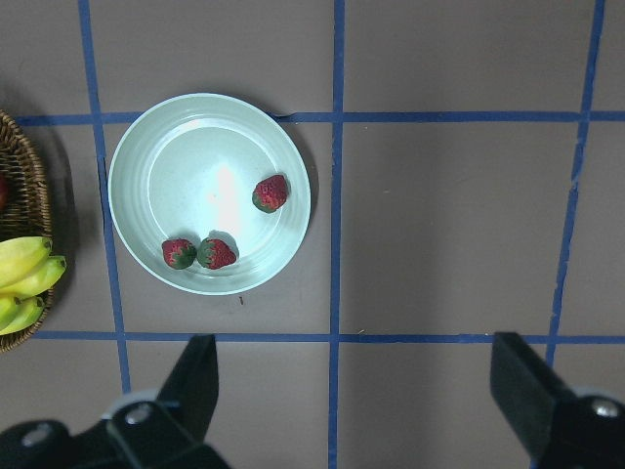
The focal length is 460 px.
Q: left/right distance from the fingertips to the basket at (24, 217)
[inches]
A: The horizontal offset in the image from the tool tip to the basket at (24, 217) is 13 inches to the left.
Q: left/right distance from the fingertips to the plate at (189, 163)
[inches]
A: The horizontal offset in the image from the tool tip to the plate at (189, 163) is 6 inches to the left.
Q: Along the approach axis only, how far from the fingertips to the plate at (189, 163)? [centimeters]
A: Depth-wise, along the approach, the plate at (189, 163) lies in front of the fingers by 31 centimeters.
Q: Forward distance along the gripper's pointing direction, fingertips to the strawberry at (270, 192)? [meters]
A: The along-axis distance from the fingertips to the strawberry at (270, 192) works out to 0.28 meters.
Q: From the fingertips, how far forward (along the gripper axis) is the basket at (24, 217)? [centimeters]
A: Measured along the approach axis, the fingertips are short of the basket at (24, 217) by 30 centimeters.
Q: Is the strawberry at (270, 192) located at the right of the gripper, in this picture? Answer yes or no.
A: No.
